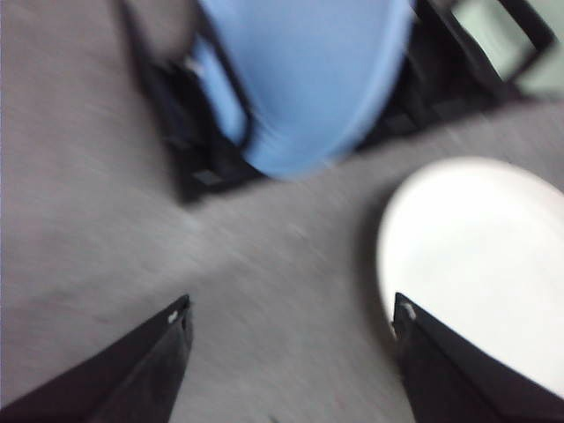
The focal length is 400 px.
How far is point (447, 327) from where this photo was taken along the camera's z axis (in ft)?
0.347

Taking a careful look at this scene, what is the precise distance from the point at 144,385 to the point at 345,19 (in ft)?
0.659

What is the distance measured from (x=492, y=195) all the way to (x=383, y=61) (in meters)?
0.203

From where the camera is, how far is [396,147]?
0.354m

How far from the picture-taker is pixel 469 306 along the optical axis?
0.988 ft

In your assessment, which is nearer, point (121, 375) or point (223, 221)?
point (121, 375)

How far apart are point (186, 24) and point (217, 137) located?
15.1 cm

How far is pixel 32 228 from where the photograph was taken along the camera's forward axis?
26.7 centimetres

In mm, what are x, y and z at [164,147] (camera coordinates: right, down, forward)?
(-100, -49, 311)

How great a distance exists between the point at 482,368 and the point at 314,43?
0.216 m

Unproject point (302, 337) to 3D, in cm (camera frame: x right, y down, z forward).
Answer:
(0.6, 8.6, 27.0)

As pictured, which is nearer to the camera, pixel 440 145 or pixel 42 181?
pixel 42 181

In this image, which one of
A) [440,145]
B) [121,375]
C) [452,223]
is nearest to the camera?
[121,375]

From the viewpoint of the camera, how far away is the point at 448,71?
1.079 ft

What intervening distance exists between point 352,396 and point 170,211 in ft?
0.581

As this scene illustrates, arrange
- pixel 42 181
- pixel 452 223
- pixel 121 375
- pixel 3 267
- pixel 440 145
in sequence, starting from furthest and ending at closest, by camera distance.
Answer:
pixel 440 145 > pixel 452 223 > pixel 42 181 > pixel 3 267 > pixel 121 375

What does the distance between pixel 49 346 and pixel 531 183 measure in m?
0.384

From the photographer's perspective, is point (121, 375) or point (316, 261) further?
point (316, 261)

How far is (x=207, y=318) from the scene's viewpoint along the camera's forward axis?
0.866 feet

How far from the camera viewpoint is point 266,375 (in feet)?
0.842

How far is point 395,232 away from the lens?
0.303 m

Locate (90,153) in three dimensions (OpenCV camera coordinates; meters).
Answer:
(-0.150, -0.042, 0.297)

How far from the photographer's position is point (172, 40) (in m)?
0.356
